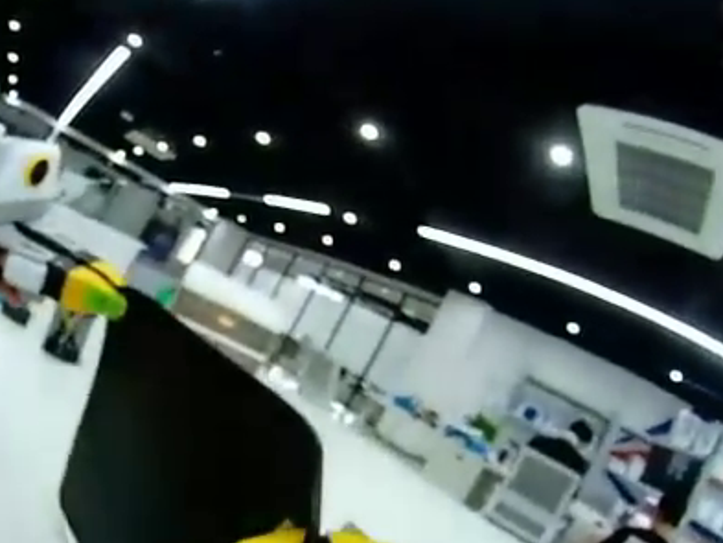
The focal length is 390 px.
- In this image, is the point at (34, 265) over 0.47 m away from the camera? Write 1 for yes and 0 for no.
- 0
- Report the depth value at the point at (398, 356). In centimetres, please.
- Approximately 566 cm
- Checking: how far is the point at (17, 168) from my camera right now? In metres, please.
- Approximately 0.20 m
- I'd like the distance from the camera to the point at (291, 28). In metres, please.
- Approximately 2.49 m
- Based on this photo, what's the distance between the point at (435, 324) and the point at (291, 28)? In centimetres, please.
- Approximately 450 cm
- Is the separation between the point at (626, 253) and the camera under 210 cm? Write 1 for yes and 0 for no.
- 0
